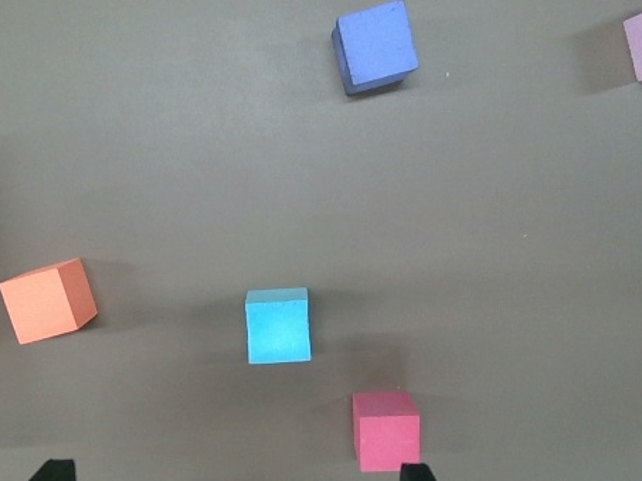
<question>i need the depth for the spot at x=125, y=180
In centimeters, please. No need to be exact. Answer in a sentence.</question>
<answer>The camera depth at the spot at x=125, y=180 is 54 cm.</answer>
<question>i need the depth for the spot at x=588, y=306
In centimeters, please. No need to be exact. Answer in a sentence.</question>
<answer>The camera depth at the spot at x=588, y=306 is 59 cm.</answer>
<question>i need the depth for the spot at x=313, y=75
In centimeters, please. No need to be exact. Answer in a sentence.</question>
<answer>The camera depth at the spot at x=313, y=75 is 54 cm.</answer>
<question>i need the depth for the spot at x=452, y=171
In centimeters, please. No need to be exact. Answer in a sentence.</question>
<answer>The camera depth at the spot at x=452, y=171 is 56 cm.</answer>
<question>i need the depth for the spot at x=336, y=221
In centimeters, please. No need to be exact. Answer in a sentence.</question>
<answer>The camera depth at the spot at x=336, y=221 is 56 cm.</answer>
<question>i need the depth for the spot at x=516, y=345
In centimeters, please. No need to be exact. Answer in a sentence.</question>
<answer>The camera depth at the spot at x=516, y=345 is 59 cm.</answer>
